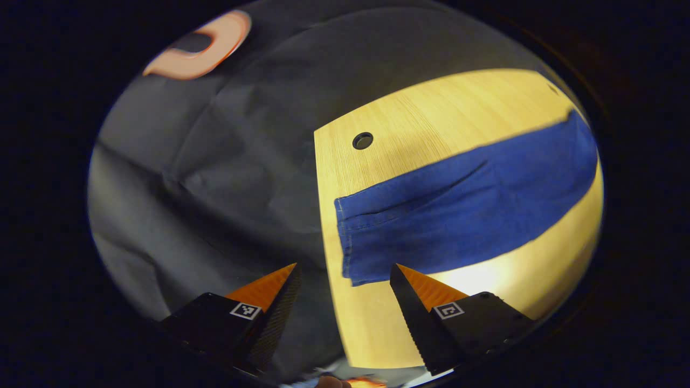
(1) depth of the spot at [218, 251]
Solution: 0.416 m.
(2) depth of the spot at [197, 221]
Solution: 0.387 m.
(3) depth of the spot at [240, 147]
Solution: 0.436 m.
(4) depth of the spot at [260, 206]
Solution: 0.595 m.
